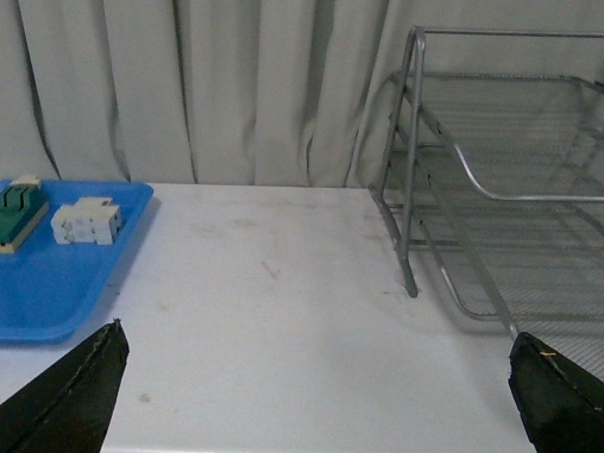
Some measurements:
is the white breaker at pixel (93, 220) over 14 cm wide
Yes or no?
No
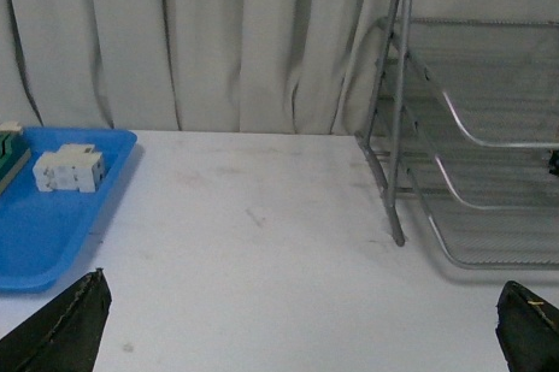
is the white circuit breaker at pixel (75, 167) over 19 cm wide
Yes or no?
No
